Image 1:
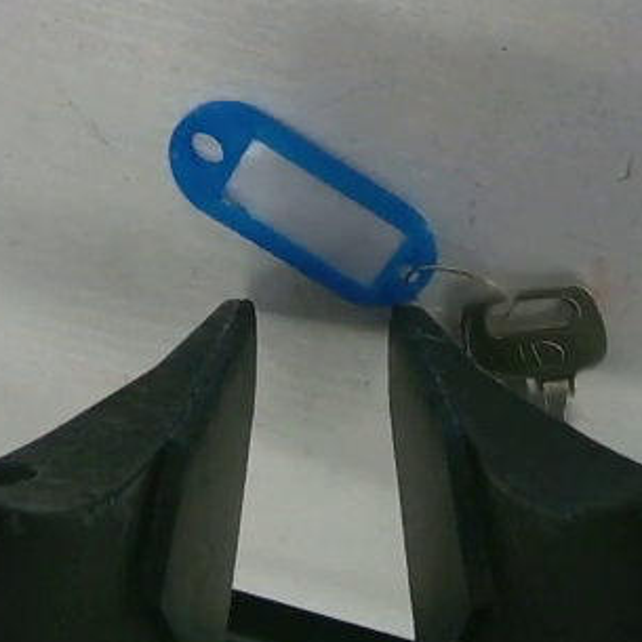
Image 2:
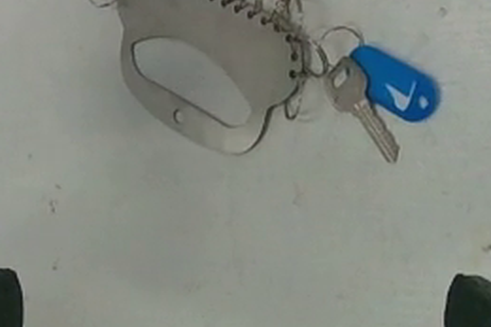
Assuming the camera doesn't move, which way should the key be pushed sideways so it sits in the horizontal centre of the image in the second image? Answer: left
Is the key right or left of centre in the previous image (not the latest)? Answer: right
